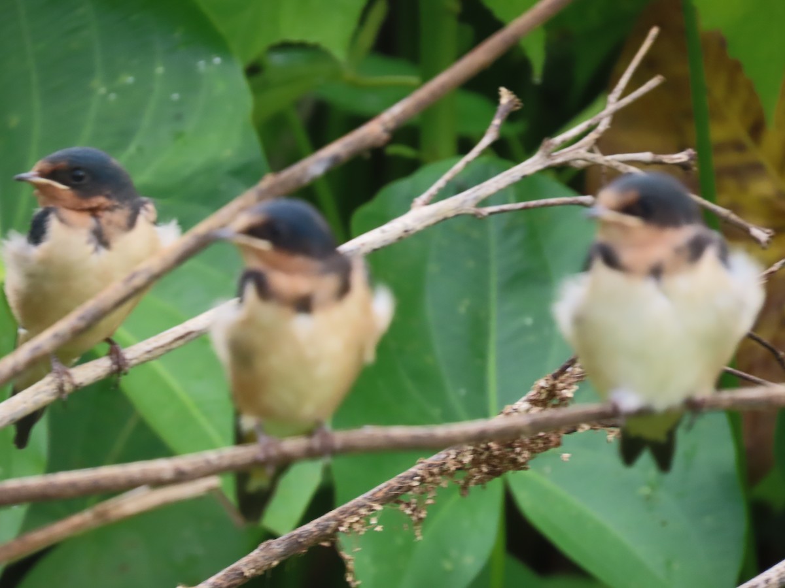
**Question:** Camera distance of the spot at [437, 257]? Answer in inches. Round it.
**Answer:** 29 inches

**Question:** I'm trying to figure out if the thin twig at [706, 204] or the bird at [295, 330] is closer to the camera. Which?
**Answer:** the bird

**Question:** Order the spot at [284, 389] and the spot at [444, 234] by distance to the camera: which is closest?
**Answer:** the spot at [284, 389]

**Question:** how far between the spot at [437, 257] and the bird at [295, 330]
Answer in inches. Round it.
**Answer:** 13 inches

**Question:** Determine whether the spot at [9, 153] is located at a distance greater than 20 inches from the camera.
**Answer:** yes

